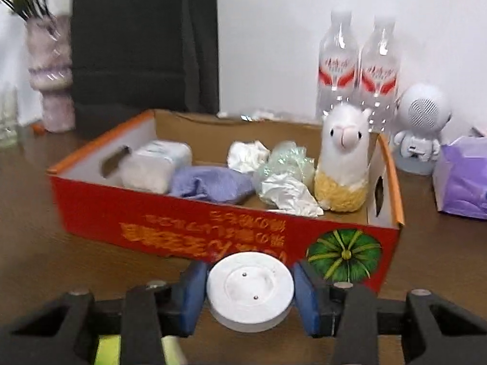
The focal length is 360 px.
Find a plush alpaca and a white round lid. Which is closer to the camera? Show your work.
Plush alpaca: at (341, 170), depth: about 35.0 cm
White round lid: at (250, 288), depth: about 12.3 cm
Compare the depths: 12.3 < 35.0
Closer: white round lid
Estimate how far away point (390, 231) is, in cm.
24.2
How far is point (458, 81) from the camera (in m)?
0.480
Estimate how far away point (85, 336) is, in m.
0.072
